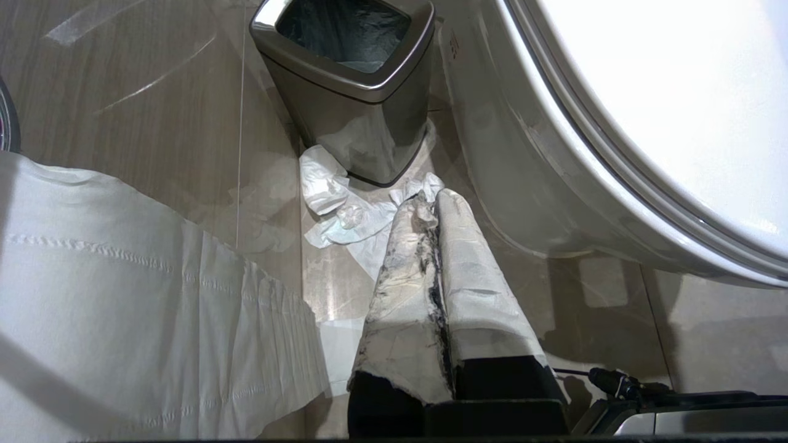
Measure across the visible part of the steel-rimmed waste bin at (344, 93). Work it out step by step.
True size ≈ 22.5 cm
Edge pixels: (279, 93), (428, 93)
Apparent size = 428 − 279 = 149 px
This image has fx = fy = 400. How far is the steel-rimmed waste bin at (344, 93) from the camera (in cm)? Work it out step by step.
Depth = focal length × true size / apparent size = 400 × 22.5 / 149 = 60.4 cm
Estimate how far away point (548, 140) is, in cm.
35.5
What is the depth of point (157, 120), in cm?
31.3
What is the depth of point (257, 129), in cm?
55.5
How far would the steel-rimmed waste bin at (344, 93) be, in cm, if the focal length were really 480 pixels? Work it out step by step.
Depth = focal length × true size / apparent size = 480 × 22.5 / 149 = 72.5 cm
